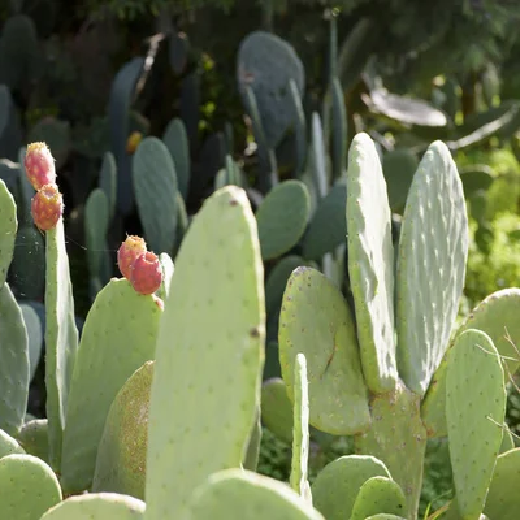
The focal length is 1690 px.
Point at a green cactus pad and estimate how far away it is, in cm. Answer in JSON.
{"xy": [371, 263], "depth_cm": 232.1}
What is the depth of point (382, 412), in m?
2.439
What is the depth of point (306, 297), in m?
2.336
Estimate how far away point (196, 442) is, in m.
1.642
